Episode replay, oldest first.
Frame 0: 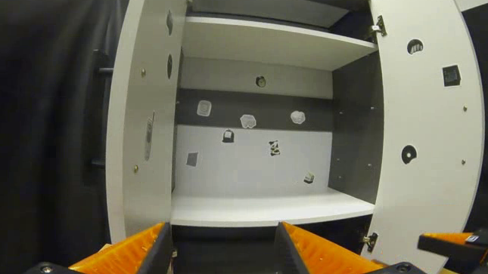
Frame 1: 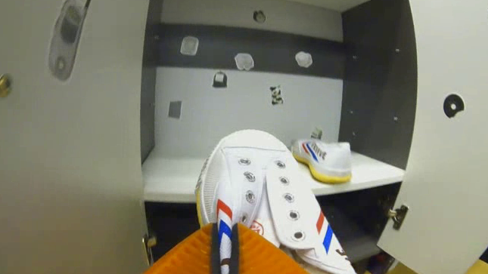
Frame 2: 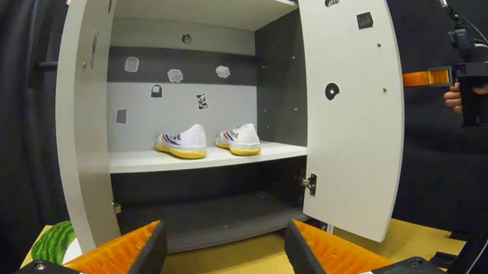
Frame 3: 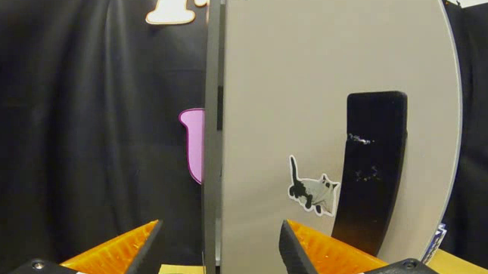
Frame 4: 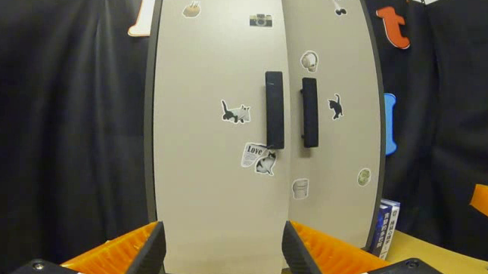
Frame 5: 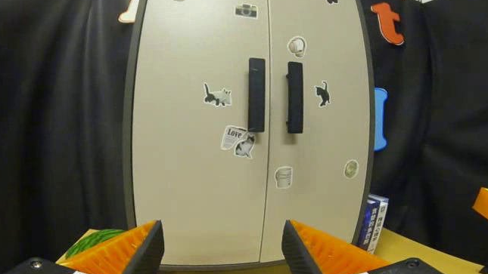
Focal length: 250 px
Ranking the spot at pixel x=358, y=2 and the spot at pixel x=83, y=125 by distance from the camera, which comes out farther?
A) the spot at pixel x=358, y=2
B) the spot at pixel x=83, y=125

B) the spot at pixel x=83, y=125

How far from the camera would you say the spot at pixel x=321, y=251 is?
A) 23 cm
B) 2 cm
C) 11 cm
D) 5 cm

C) 11 cm

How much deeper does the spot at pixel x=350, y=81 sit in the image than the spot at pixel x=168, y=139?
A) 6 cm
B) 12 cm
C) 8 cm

C) 8 cm

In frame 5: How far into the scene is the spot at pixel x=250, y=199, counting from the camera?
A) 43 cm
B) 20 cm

A) 43 cm

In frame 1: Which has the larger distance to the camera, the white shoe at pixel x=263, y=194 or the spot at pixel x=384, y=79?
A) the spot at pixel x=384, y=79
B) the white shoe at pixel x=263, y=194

A) the spot at pixel x=384, y=79

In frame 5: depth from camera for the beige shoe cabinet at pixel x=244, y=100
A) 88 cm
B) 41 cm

B) 41 cm

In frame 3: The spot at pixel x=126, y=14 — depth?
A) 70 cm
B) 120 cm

A) 70 cm

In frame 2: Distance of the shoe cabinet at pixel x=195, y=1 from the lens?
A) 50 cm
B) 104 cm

A) 50 cm

